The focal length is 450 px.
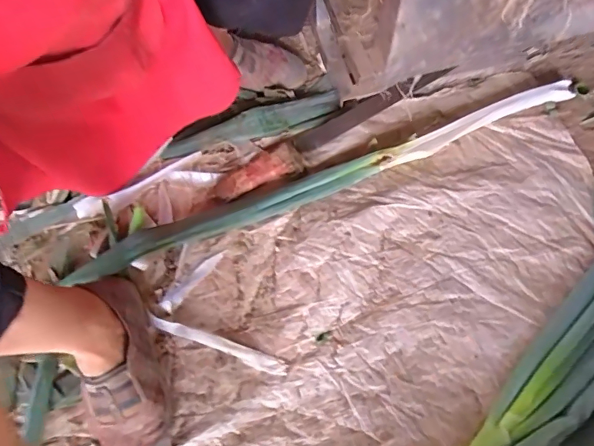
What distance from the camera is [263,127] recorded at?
664 millimetres

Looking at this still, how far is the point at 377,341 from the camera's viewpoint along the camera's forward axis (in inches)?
21.93

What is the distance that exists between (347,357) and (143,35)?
0.426 meters

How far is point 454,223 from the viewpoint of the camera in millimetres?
623

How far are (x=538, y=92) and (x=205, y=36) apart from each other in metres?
0.526

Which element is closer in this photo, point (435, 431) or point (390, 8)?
point (390, 8)

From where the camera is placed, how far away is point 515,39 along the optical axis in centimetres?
50.6

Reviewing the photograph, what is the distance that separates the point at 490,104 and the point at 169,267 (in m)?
0.551

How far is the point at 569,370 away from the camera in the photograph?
0.533m

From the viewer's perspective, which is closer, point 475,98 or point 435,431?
point 435,431

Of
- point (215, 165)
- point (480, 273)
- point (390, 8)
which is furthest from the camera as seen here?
point (215, 165)

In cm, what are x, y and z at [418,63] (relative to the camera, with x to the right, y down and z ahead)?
(13.4, -17.5, 49.3)

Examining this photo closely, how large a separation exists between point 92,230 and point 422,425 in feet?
1.618

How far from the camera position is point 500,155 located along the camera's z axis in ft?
2.208

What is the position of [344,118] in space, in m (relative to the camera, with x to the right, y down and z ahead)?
(0.073, -0.162, 0.691)

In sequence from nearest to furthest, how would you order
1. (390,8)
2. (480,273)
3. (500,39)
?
(390,8), (500,39), (480,273)

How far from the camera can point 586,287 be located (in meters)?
0.590

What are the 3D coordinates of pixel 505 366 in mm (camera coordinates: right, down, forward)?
(253, 173, 543)

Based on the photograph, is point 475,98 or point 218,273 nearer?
point 218,273

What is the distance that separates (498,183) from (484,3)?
0.285 m

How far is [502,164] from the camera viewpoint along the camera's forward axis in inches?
26.13

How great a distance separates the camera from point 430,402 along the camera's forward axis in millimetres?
526

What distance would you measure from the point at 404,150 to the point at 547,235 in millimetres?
229
